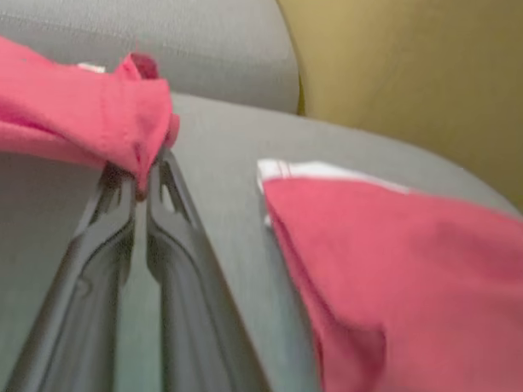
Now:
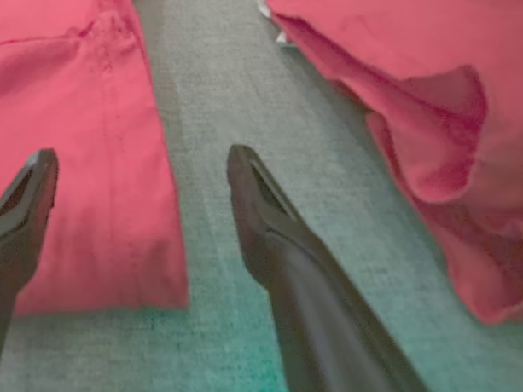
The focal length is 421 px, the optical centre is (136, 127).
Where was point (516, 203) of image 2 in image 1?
out of view
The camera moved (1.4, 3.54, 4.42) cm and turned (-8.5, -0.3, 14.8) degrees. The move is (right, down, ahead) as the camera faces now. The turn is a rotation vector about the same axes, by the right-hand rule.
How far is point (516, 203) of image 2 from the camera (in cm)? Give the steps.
Same point in image 1: out of view, so can't triangulate
Depth ≈ 9.3 cm
